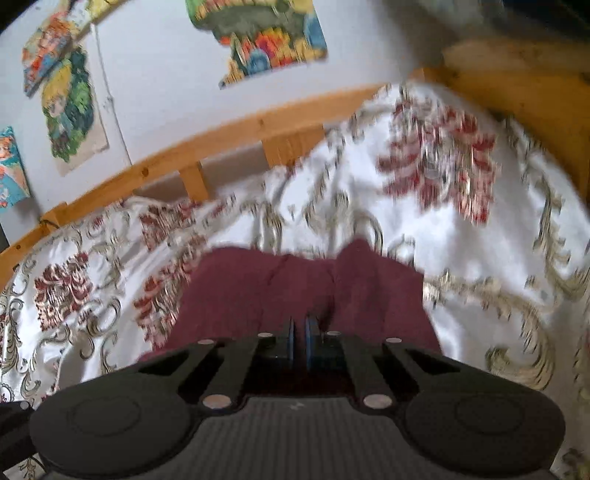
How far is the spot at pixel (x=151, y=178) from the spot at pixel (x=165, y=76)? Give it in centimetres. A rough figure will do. Approx. 25 cm
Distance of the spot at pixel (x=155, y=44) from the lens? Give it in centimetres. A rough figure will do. Approx. 44 cm
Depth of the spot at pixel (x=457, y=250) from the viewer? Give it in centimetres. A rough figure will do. Approx. 21 cm
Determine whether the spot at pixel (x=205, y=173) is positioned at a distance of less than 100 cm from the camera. Yes
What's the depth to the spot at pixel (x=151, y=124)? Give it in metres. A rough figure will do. Approx. 0.54 m
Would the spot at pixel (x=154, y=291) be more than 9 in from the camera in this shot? Yes
